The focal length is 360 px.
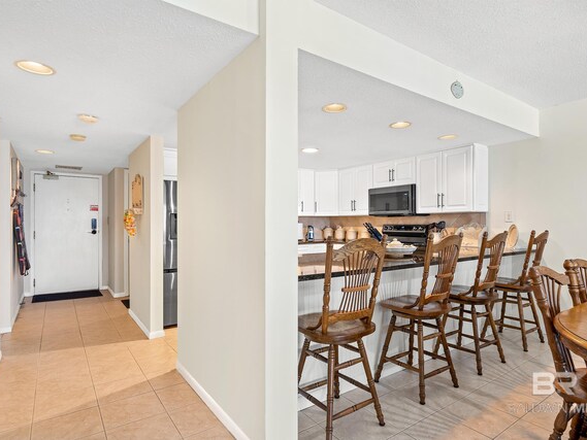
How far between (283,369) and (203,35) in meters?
1.67

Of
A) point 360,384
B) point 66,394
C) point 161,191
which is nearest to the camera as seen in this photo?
point 360,384

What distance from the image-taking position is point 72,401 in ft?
8.17

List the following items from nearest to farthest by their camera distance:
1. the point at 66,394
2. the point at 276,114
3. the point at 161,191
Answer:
the point at 276,114 → the point at 66,394 → the point at 161,191

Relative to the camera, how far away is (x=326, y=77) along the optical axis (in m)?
2.18

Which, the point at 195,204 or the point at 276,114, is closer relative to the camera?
the point at 276,114

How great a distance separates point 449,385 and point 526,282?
135 cm

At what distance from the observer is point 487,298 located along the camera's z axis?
2815 mm

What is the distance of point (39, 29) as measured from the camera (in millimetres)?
1750

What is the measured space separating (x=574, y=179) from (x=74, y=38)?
4.10m

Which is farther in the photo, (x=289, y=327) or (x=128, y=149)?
(x=128, y=149)

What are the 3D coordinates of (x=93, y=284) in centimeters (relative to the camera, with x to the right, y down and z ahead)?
(-350, 114, 644)

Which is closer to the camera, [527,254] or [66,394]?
[66,394]

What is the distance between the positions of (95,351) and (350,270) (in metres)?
2.78

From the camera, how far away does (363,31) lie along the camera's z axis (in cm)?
209

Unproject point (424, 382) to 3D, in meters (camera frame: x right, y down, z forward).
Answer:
(0.91, 1.13, 2.46)

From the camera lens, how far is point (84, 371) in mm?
2969

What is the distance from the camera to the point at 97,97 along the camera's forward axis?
263cm

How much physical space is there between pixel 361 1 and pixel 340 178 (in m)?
4.00

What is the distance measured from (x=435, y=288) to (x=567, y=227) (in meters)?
2.00

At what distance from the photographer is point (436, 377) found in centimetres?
268

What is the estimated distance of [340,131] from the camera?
138 inches

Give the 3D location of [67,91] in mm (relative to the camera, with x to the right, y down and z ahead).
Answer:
(-1548, -885, 2526)
